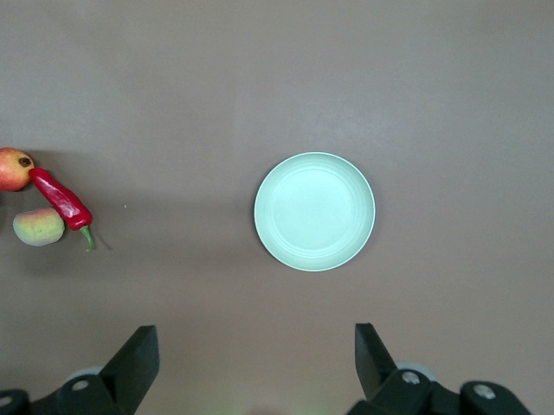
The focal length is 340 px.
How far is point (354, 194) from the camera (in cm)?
62.8
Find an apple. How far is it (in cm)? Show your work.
Pixel: (16, 163)
Edges: (17, 150), (17, 190)
Apparent size = 190 − 150 = 40 px
Actual size ≈ 7.4 cm
Distance = focal length × actual size / apparent size = 340 × 7.4 / 40 = 62.9 cm
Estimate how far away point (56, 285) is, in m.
0.674
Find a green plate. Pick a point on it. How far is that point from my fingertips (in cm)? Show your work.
Where the fingertips would meet: pixel (256, 330), depth ≈ 16.4 cm
Green plate: pixel (314, 207), depth ≈ 63.6 cm
Forward = object depth − fingertip depth = 63.6 − 16.4 = 47.2 cm
Right of the fingertips ≈ 7.8 cm
Down from the fingertips ≈ -6.3 cm
Straight-line distance = √(forward² + right² + down²) = √(47.2² + 7.8² + (-6.3)²) = 48.3 cm
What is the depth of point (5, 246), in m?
0.664
